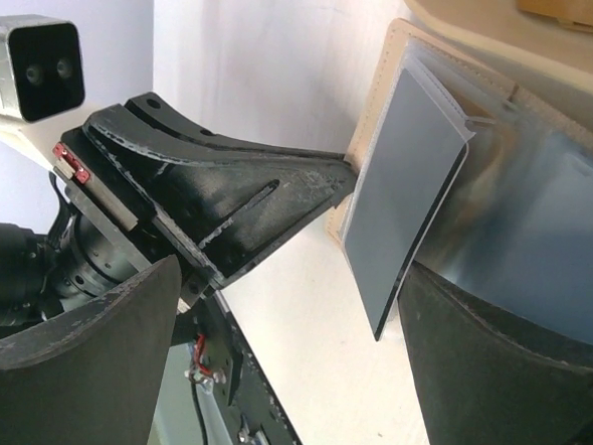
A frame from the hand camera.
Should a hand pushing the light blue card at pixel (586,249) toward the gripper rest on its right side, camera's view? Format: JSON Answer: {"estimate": "yes"}
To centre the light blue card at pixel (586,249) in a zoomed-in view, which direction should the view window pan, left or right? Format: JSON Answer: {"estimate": "right"}
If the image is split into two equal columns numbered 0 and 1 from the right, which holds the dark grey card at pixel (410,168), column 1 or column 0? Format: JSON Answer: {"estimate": "column 0"}
